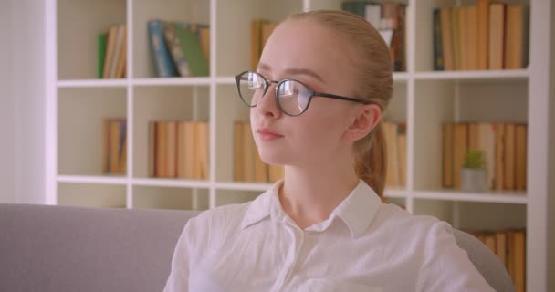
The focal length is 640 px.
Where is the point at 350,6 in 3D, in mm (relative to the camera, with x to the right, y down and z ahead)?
(295, -558, 2555)

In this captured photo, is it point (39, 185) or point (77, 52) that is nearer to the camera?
point (77, 52)

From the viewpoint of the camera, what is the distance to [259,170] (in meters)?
2.67

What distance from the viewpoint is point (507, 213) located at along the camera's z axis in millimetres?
2650

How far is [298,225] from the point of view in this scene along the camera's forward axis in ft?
3.49

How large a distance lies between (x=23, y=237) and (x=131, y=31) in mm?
1527

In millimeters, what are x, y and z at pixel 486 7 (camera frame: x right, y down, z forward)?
(770, -508, 2342)

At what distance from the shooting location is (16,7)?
3.42m

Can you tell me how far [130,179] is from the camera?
2.75 meters

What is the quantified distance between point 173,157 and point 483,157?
4.31 ft

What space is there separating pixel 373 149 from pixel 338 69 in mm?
256

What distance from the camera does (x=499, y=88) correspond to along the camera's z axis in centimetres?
262

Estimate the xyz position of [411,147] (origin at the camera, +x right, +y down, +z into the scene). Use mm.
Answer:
(482, 5, 2297)

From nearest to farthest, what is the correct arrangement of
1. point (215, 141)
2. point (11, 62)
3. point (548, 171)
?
point (548, 171), point (215, 141), point (11, 62)

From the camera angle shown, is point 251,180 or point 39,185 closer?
point 251,180

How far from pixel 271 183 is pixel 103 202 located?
1.01m

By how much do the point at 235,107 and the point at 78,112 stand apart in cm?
81

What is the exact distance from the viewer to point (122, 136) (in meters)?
3.10

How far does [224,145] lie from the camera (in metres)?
2.64

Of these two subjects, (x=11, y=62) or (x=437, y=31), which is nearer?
(x=437, y=31)

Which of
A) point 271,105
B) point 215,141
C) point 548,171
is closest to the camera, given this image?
point 271,105

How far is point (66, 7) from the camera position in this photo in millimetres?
2939

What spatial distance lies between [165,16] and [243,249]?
208 cm
